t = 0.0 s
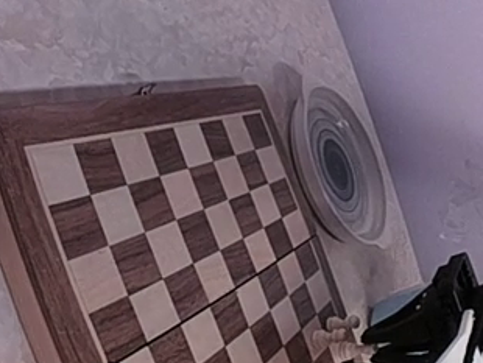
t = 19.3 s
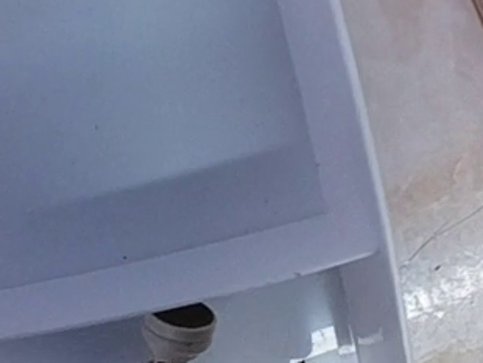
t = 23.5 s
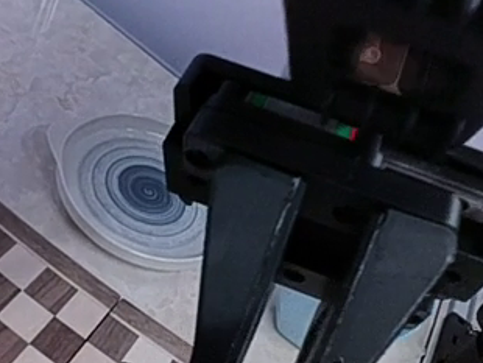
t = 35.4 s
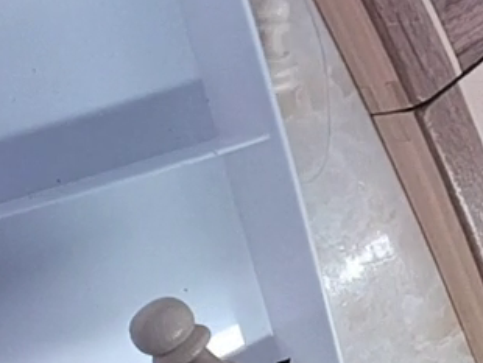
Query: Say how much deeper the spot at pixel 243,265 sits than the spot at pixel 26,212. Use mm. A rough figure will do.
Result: 27 mm.
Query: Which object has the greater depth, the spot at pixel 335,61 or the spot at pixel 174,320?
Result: The spot at pixel 335,61.
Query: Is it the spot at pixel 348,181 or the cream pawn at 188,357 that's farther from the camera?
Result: The spot at pixel 348,181.
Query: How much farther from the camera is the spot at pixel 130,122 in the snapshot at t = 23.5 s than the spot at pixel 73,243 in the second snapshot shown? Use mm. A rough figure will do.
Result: 445 mm.
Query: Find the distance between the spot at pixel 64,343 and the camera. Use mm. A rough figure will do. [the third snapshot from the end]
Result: 126 mm.
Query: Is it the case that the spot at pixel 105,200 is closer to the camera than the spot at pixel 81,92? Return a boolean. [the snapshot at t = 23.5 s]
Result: True
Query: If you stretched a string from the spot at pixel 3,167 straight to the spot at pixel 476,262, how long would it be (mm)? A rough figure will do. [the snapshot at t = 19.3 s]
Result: 120 mm.
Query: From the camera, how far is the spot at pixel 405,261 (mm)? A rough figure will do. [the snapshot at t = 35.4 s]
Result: 197 mm.
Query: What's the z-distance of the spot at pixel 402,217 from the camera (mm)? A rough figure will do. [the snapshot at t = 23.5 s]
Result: 120 mm.
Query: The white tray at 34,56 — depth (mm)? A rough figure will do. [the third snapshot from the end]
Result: 116 mm.
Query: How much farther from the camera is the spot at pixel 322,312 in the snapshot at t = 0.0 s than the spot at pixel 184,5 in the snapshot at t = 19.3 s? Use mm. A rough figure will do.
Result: 340 mm.
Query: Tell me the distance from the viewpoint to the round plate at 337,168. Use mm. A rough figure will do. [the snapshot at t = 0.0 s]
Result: 613 mm.
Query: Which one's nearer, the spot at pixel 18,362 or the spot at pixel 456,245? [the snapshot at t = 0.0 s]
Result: The spot at pixel 18,362.
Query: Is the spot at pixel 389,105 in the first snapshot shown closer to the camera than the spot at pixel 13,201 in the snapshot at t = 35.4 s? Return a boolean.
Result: False
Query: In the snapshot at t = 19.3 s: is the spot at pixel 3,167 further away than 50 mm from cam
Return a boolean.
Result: True
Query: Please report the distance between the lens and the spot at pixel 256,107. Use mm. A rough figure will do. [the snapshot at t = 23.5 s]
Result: 134 mm.
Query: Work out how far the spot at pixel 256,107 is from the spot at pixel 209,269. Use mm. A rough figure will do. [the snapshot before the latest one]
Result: 41 mm.
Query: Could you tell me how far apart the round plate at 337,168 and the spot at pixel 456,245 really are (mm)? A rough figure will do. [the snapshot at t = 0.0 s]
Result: 315 mm.
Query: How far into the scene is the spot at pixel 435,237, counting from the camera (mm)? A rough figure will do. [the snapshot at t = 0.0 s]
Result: 823 mm.
